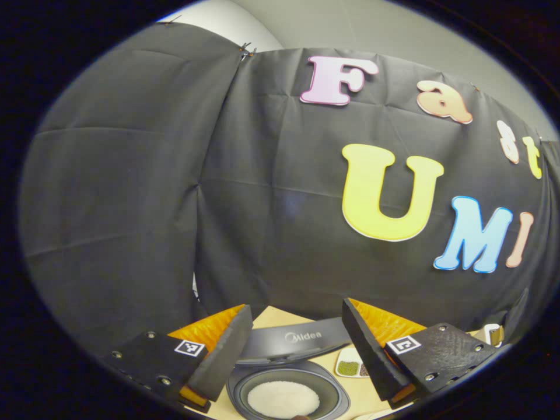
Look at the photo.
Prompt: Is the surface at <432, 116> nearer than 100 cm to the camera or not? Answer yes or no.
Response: yes

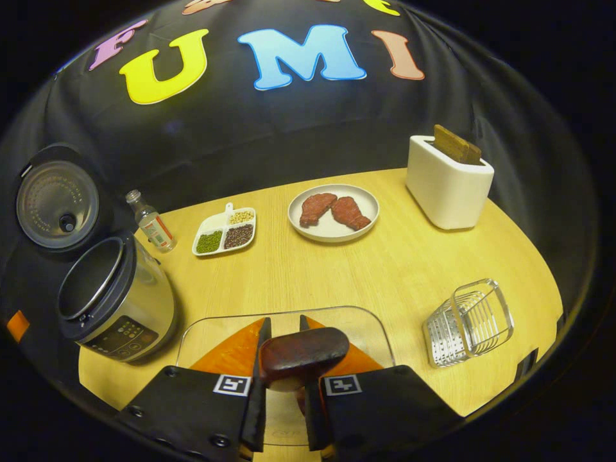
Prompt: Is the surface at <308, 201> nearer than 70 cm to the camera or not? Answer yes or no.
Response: yes

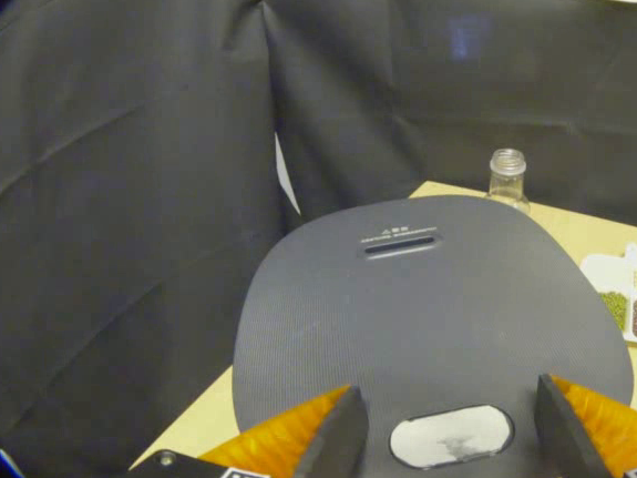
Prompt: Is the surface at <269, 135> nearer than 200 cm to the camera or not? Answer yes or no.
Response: yes

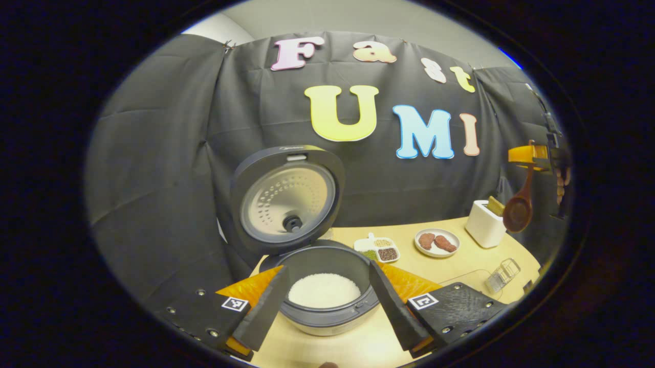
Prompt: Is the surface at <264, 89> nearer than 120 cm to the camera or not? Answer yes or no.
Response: yes

